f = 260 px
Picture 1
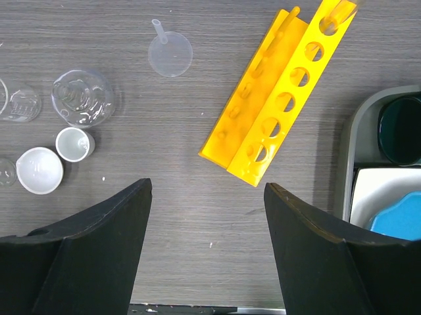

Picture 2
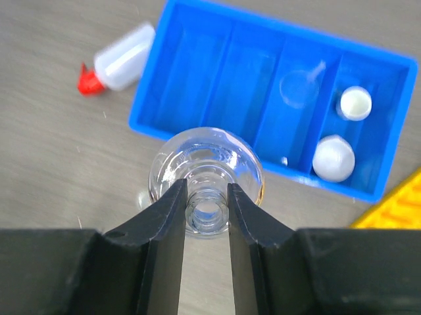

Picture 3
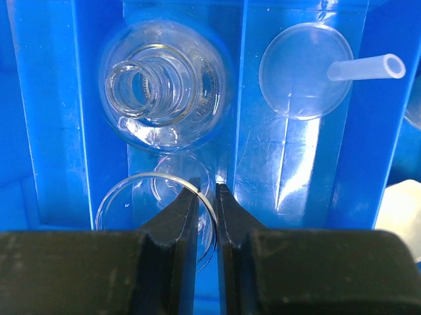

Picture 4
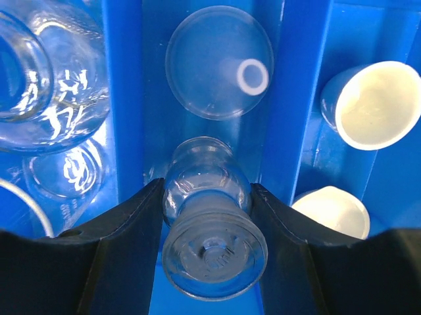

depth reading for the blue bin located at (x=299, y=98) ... 0.116 m
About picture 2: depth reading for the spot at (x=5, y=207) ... 0.428 m
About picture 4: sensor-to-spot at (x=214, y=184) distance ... 0.117 m
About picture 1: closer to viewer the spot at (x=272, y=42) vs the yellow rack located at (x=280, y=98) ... the yellow rack located at (x=280, y=98)
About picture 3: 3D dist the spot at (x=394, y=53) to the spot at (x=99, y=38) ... 0.160 m
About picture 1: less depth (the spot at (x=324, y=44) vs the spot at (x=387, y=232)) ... the spot at (x=324, y=44)
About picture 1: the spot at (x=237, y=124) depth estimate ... 0.354 m
